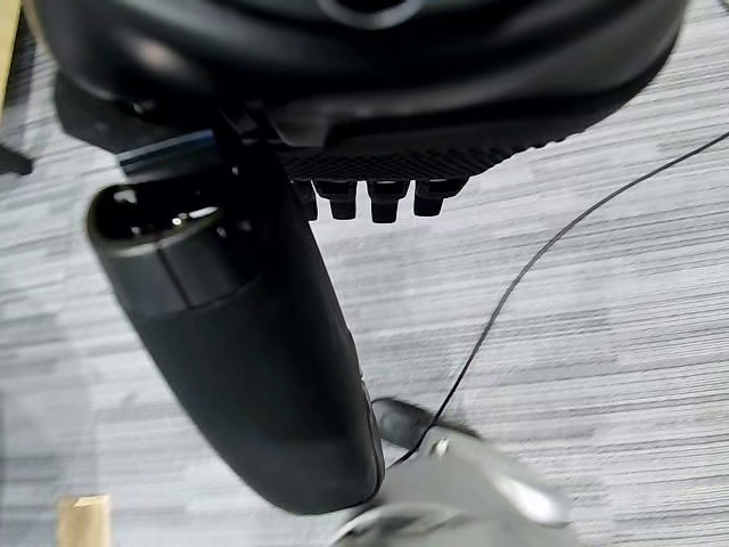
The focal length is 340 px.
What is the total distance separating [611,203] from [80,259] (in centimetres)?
112.2

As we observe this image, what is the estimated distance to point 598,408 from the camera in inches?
21.30

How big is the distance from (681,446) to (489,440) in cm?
27.9

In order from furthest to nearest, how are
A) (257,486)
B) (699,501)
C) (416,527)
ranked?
(699,501) → (416,527) → (257,486)

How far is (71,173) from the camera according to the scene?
891 millimetres

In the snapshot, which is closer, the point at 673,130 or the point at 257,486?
the point at 257,486

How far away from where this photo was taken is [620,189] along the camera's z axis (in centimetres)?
58.9

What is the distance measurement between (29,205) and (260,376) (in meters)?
1.23

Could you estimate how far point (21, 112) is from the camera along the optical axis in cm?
91.2

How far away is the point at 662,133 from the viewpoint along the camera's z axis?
0.59 metres

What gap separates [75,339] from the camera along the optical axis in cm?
77.5

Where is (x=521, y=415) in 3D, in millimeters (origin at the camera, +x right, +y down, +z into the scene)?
(255, 213, 560)

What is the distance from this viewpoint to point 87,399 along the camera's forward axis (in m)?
0.73

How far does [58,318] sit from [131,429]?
13.23 inches

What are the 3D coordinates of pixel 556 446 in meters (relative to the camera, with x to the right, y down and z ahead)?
(0.303, 0.255, 0.544)

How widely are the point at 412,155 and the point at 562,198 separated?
2.121 ft

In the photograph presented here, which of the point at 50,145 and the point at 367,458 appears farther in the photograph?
the point at 50,145

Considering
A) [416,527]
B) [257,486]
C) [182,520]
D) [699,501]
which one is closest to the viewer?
[257,486]

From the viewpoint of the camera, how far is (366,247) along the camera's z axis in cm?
66.6

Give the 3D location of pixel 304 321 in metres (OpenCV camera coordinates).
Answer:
(-0.011, 0.007, 0.063)

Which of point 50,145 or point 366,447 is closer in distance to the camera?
point 366,447

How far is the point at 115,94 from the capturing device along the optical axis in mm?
49

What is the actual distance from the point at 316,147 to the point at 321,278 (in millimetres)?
24
